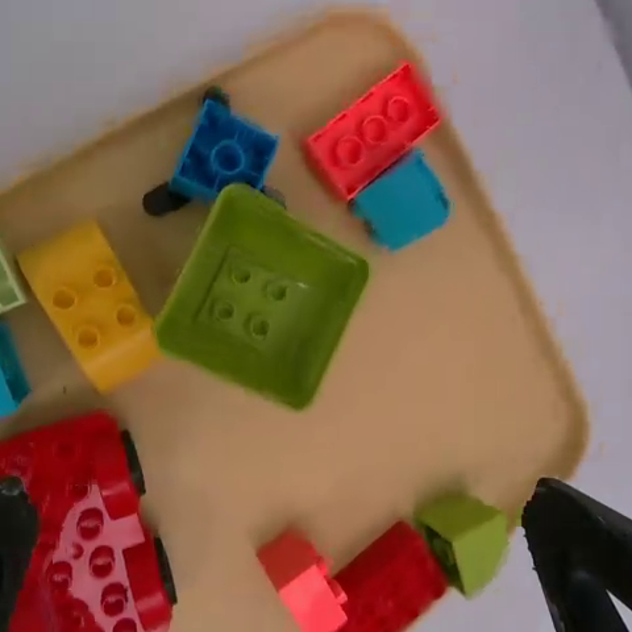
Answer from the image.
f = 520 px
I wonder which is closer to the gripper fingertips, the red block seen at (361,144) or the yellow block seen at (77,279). The yellow block
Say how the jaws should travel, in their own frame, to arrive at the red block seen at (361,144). Right 39 mm, up 42 mm and forward 173 mm
